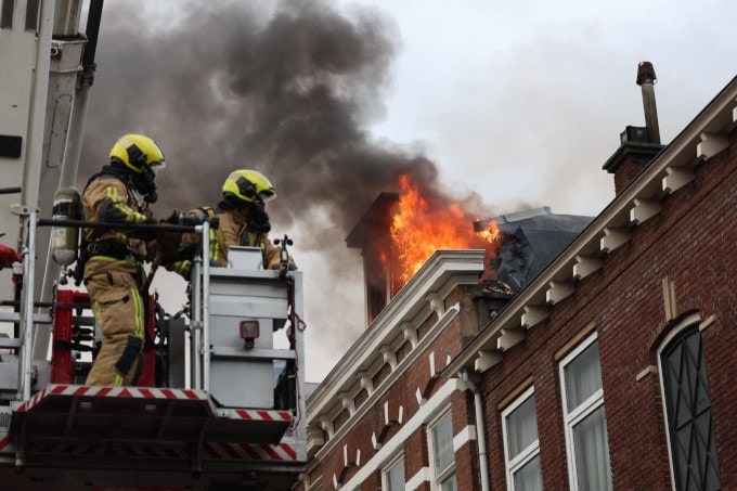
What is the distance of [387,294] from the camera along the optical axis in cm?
2528

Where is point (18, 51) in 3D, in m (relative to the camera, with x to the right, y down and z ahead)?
(-2.71, -1.51, 11.62)

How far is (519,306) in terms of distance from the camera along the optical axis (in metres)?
18.2

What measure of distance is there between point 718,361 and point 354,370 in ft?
32.4

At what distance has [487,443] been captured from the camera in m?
19.3

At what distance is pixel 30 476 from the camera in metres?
9.68

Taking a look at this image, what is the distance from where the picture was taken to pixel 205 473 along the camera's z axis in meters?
9.90

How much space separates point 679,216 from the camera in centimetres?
1516

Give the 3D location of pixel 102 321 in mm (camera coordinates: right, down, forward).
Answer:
(-1768, 504, 9953)

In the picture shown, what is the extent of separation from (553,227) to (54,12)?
13305mm

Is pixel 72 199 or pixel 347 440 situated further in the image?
pixel 347 440

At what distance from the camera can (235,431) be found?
32.4 ft

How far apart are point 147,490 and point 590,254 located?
801 cm

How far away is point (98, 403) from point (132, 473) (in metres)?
0.73

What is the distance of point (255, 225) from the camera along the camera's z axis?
1135 centimetres

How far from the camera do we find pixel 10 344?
9547 millimetres

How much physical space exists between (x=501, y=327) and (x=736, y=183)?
17.1ft

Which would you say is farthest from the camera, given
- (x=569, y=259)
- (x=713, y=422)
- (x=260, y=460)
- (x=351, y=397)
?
(x=351, y=397)

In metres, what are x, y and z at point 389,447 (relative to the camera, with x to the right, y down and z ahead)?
(0.31, 3.00, 22.28)

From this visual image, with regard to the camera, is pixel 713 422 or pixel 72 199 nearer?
pixel 72 199

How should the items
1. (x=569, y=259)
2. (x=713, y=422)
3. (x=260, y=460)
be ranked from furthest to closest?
(x=569, y=259)
(x=713, y=422)
(x=260, y=460)

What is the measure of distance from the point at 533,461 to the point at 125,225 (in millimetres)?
9288

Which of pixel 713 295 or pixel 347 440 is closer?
pixel 713 295
